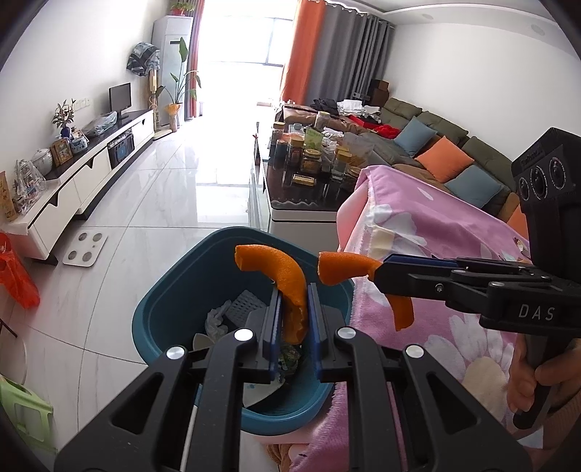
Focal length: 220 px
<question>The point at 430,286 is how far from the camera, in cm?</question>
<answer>9.2</answer>
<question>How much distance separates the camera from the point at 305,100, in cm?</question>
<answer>301.8</answer>
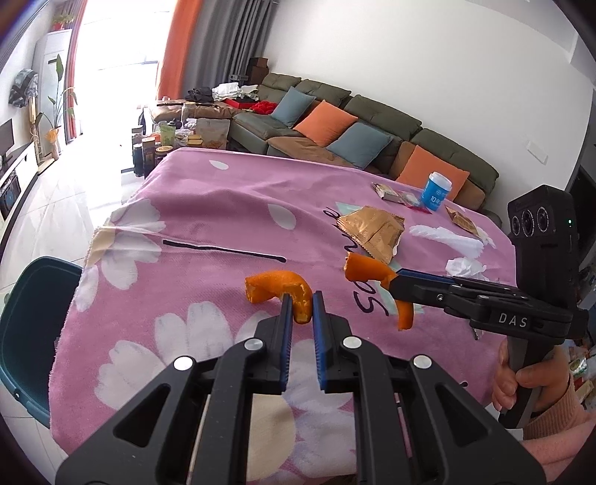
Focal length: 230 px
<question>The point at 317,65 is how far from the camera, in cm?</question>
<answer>204.5</answer>
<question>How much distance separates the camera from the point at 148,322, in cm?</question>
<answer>12.7</answer>
